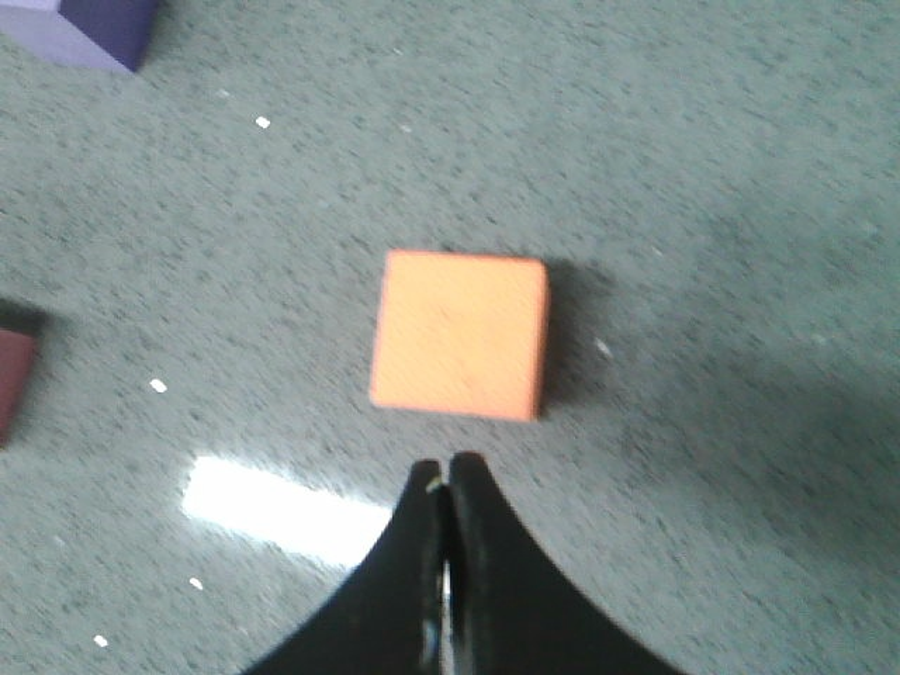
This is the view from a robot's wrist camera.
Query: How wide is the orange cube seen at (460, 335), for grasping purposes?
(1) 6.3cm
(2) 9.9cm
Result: (1) 6.3cm
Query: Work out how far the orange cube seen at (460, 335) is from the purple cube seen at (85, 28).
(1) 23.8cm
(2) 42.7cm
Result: (1) 23.8cm
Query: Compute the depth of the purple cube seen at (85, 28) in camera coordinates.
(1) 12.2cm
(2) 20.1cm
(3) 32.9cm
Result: (3) 32.9cm
